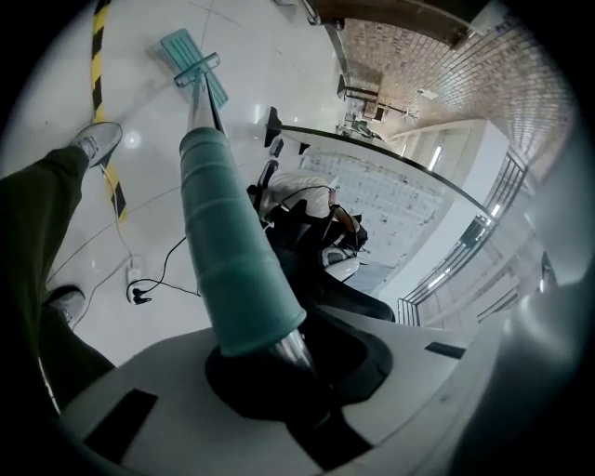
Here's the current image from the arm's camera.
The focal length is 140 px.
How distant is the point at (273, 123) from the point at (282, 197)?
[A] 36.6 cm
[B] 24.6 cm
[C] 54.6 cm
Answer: C
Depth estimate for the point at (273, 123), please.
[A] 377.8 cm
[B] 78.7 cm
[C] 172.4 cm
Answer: B
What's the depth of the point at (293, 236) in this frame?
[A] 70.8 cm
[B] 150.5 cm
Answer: A
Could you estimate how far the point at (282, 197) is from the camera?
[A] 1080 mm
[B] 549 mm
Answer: A
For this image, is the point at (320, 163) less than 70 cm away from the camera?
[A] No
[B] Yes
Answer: A
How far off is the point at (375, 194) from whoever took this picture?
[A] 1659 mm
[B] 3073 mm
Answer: A
